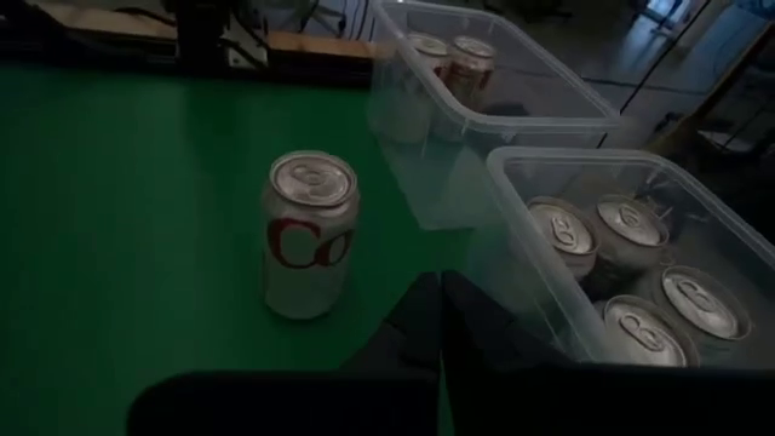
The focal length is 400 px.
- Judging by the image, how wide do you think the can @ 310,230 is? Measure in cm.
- It measures about 5.6 cm.
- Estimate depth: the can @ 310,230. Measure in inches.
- About 9.6 in from the camera.
